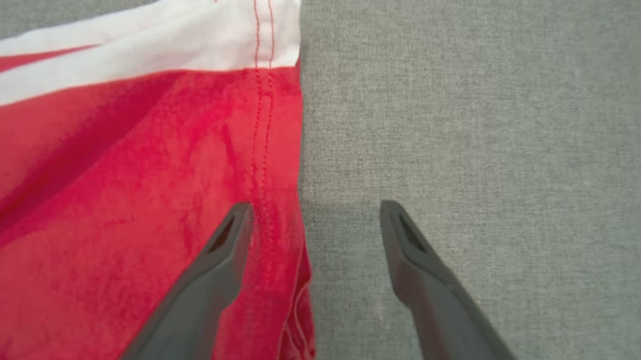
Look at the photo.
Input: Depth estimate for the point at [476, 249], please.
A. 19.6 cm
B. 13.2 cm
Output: B. 13.2 cm
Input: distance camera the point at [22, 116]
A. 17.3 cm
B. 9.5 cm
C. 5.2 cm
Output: B. 9.5 cm
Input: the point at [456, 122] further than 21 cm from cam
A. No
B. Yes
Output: A. No
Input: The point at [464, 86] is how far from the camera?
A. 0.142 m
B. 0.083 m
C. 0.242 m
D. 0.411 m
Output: A. 0.142 m
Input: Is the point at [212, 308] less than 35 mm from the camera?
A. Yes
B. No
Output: B. No
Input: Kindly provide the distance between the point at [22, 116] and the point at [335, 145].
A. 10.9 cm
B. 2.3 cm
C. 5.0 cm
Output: A. 10.9 cm
